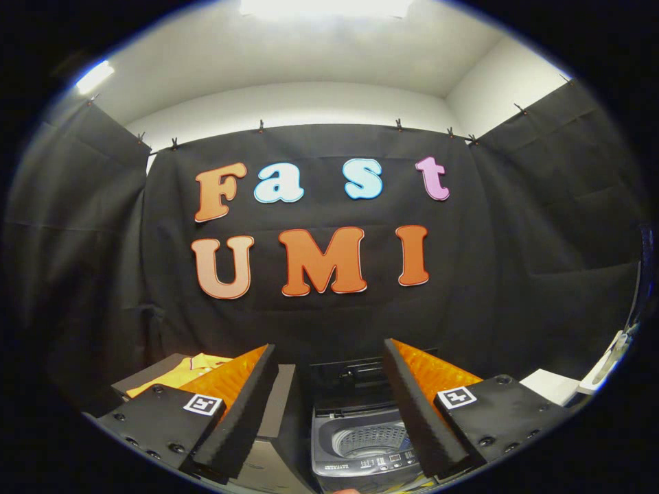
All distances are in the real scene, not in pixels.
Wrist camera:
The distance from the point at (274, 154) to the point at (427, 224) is 89.2 cm.
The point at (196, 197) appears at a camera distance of 93.5 cm.
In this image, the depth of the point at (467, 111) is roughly 126.9 cm.
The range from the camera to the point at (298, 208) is 99.4 cm.
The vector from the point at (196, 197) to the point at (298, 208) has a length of 53.2 cm.
